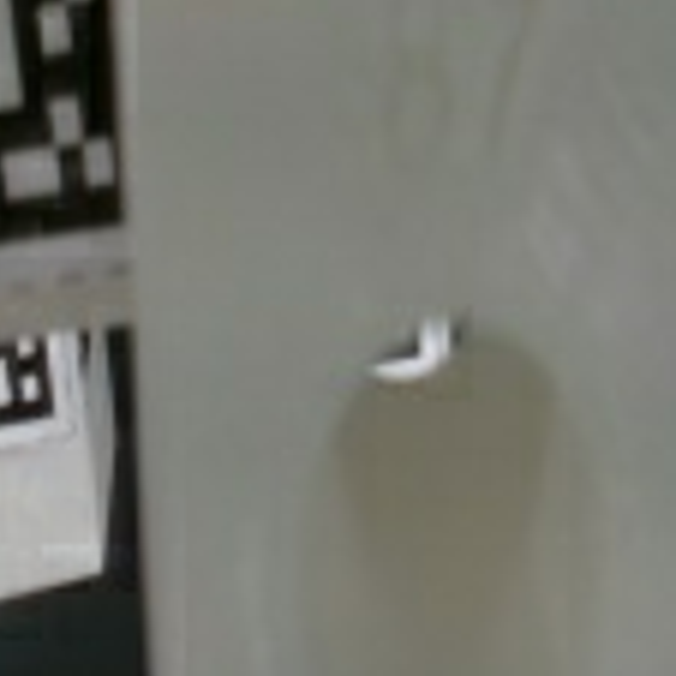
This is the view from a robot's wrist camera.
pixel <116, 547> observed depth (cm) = 21
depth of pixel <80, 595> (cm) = 22
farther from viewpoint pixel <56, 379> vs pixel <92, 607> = pixel <92, 607>
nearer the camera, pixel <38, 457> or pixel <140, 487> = pixel <38, 457>
